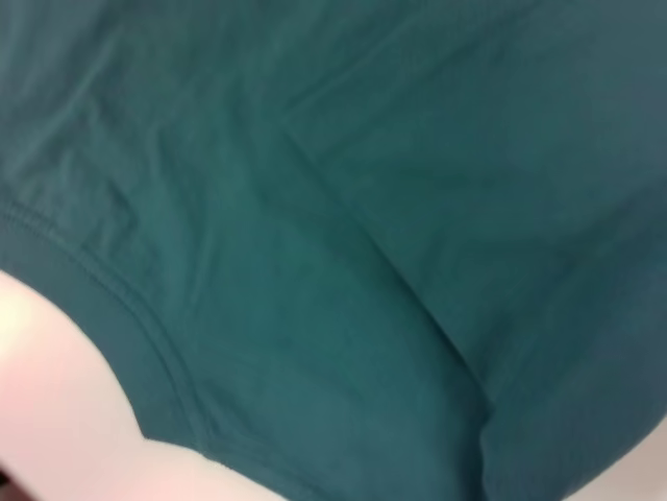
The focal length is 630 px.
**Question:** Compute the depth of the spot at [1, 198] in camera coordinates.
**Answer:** 253 millimetres

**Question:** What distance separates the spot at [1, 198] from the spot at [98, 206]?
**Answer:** 45 millimetres

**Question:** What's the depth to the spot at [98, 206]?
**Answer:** 241 millimetres

